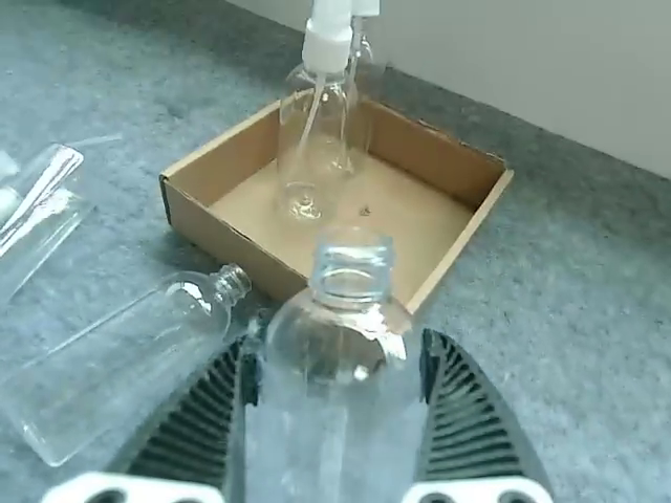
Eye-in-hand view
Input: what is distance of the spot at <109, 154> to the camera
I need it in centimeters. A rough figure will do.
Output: 32
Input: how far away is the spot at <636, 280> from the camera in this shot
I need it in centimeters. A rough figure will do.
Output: 32
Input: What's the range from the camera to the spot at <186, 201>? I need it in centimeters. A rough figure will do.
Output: 25
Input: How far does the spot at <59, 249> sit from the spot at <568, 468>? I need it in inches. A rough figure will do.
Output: 11
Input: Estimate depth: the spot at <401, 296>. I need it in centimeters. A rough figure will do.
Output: 28
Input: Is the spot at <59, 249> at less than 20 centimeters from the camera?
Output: Nope.
